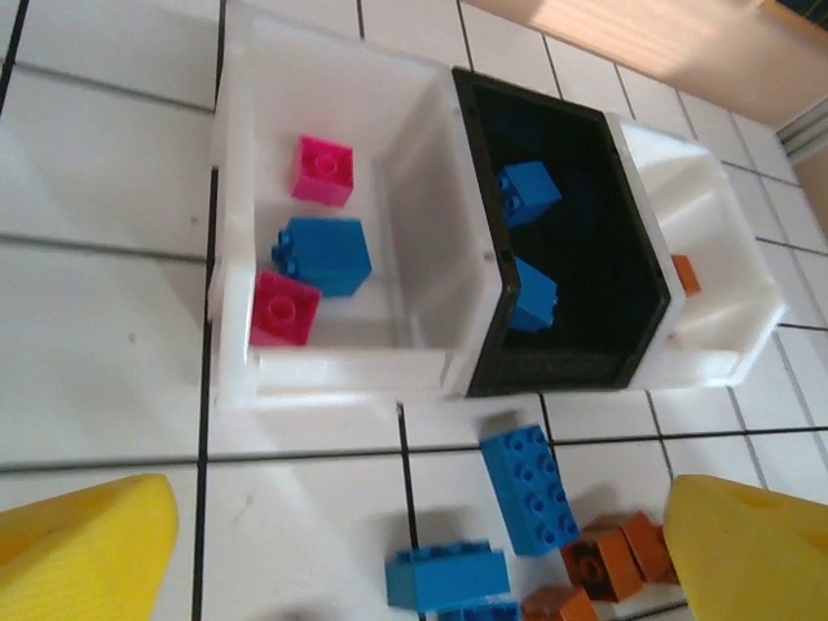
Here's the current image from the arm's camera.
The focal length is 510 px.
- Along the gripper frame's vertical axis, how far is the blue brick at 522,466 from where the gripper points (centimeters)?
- The TCP, moving up or down in the tool frame to center on the blue brick at 522,466, needs to go 12.3 cm down.
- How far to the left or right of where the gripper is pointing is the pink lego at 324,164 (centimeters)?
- The arm's lateral step to align the jaws with the pink lego at 324,164 is 5.3 cm left.
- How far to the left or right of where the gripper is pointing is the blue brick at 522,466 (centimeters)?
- The arm's lateral step to align the jaws with the blue brick at 522,466 is 5.7 cm right.
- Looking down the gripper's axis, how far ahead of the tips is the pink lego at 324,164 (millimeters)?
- For the fingertips to be even with the pink lego at 324,164, the arm must advance 232 mm.
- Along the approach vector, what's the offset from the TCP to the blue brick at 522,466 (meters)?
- The forward distance from the fingertips along the gripper's axis to the blue brick at 522,466 is 0.140 m.
